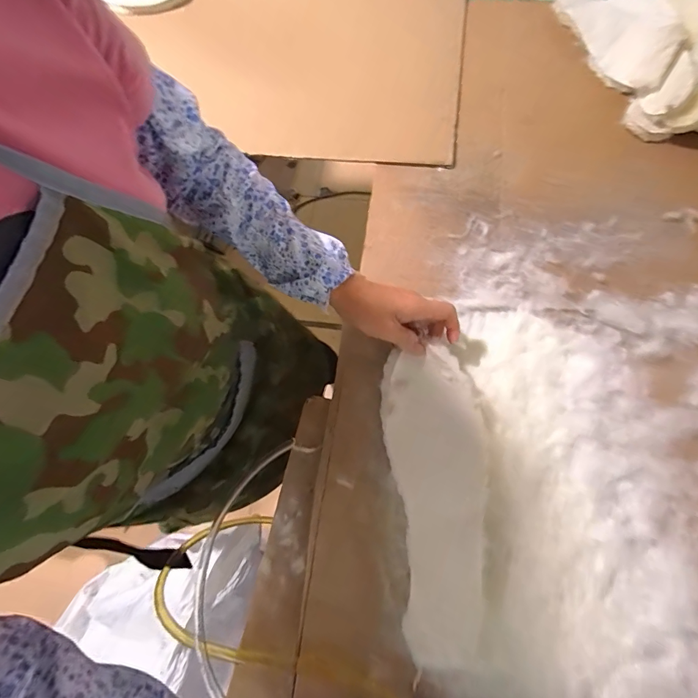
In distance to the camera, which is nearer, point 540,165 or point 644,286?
point 644,286

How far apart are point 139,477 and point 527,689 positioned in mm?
376

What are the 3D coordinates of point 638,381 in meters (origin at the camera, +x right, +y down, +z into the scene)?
(0.306, 0.034, 0.368)

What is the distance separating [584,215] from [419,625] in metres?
0.522

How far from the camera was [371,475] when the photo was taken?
406 millimetres

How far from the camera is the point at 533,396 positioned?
395mm

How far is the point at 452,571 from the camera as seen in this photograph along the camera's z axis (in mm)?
356

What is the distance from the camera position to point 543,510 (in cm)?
36.4

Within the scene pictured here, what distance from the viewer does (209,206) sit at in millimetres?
349

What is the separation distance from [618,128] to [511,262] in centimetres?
27.9

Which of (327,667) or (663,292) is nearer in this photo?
(327,667)

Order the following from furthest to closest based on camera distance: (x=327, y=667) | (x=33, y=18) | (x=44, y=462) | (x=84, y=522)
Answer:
(x=327, y=667) → (x=84, y=522) → (x=44, y=462) → (x=33, y=18)

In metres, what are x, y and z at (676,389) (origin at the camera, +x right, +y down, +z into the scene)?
(0.330, 0.039, 0.347)

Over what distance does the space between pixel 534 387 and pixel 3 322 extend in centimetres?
42.0

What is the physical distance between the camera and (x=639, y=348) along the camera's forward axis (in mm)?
369

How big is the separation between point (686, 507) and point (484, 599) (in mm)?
209

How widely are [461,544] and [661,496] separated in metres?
0.200

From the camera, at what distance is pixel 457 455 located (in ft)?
1.228

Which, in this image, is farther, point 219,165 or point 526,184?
point 526,184

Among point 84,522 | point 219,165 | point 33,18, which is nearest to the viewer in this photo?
point 33,18

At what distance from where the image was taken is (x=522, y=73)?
552mm

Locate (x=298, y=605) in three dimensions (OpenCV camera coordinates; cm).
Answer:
(-4.8, 26.0, 41.0)

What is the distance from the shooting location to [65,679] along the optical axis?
0.994 feet
